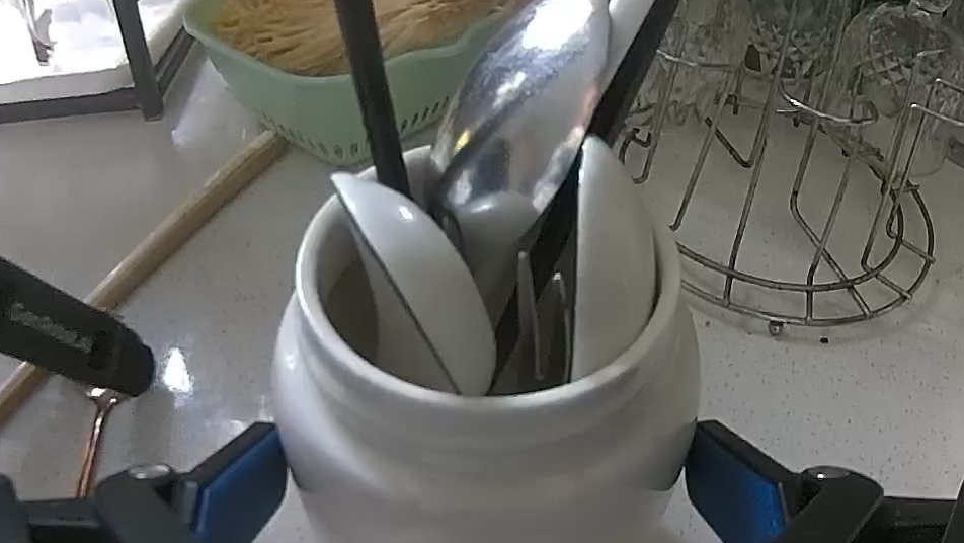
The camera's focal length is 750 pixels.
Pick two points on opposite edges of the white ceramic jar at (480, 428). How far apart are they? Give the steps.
Physical size ≈ 6.2 cm
Edge pixels: (275, 409), (686, 448)
Size in pixels = √((686 - 275)² + (448 - 409)²) = 413 px
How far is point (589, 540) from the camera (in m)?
0.10
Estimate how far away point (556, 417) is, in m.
0.09
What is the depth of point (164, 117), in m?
0.39
